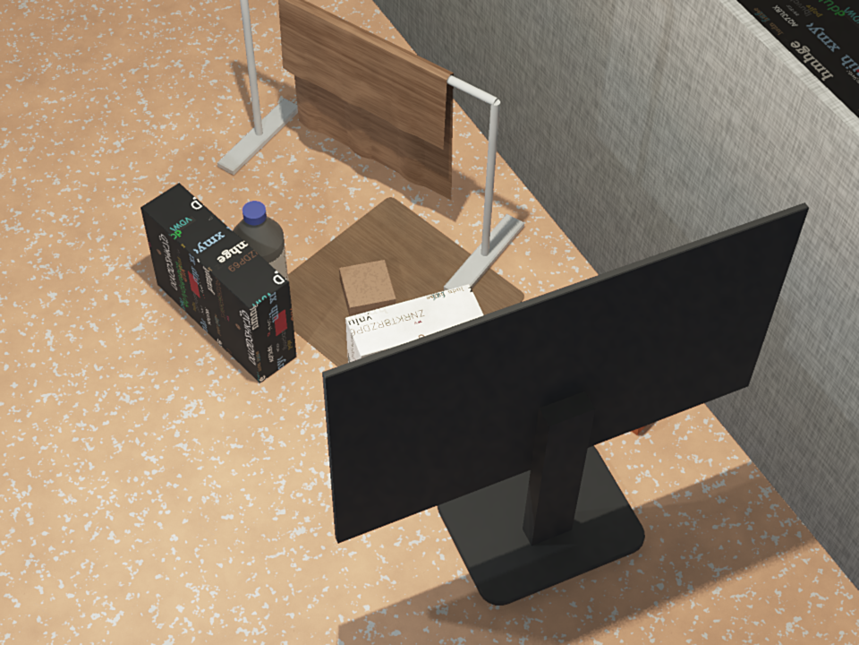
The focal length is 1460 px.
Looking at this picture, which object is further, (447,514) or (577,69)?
(577,69)

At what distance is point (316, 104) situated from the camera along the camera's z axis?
2047 millimetres

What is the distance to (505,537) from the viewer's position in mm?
1778

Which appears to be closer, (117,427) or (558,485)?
(558,485)

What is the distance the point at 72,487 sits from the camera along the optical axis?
182.1 centimetres

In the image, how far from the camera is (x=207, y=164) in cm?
214.4

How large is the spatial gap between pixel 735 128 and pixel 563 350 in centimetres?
69.5

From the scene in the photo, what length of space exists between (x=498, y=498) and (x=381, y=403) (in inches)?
16.77

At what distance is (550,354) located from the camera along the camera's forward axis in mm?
1493

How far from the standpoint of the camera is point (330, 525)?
179.5cm

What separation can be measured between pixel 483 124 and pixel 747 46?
3.049 ft

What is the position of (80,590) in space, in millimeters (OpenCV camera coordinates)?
(-415, 318, 1739)

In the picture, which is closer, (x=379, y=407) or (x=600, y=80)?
(x=379, y=407)

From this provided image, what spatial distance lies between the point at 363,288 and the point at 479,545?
1.326 feet

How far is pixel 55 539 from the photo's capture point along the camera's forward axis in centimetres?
177.8

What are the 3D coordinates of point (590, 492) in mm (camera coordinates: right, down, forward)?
(199, 210, 1817)

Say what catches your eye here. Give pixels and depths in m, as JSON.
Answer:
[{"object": "monitor", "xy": [549, 406], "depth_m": 1.569}]

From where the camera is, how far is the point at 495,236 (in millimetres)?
2054
